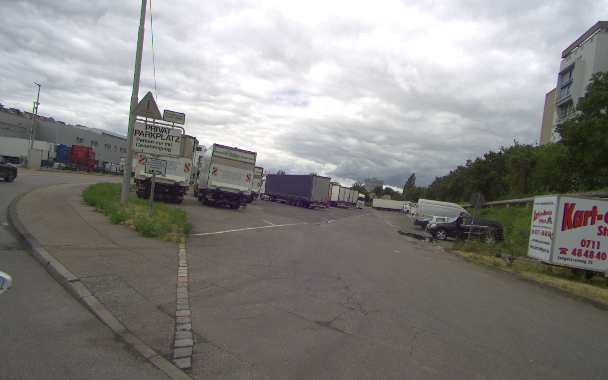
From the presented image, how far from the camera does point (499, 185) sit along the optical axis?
4748 cm

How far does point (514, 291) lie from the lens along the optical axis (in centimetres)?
708

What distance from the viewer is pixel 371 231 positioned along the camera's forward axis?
66.2ft

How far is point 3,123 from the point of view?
66.6 meters

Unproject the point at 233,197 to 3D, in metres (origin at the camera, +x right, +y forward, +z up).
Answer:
(-4.39, 19.07, 0.07)

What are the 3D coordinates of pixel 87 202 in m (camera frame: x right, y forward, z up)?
(-8.28, 11.86, -0.16)

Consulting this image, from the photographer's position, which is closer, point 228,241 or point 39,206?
point 228,241

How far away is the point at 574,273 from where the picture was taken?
357 inches

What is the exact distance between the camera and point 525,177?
41048 mm

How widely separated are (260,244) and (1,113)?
287 ft

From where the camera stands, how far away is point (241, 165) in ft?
61.1

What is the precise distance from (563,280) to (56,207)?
1543cm

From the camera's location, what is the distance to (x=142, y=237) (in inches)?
281

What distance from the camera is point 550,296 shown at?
23.0 feet

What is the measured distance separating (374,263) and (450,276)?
1853 millimetres

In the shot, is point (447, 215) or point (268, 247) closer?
point (268, 247)

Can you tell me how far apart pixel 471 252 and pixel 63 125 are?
3537 inches

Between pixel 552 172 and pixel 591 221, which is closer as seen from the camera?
pixel 591 221

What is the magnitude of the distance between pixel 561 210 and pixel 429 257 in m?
3.96

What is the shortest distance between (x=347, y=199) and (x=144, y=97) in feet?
175

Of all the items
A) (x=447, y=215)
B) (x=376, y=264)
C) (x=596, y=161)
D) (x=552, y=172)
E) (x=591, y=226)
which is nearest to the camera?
(x=376, y=264)

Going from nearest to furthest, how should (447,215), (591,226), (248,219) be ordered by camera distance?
(591,226), (248,219), (447,215)

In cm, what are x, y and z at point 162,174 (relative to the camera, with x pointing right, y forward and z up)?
(-419, 917, 66)
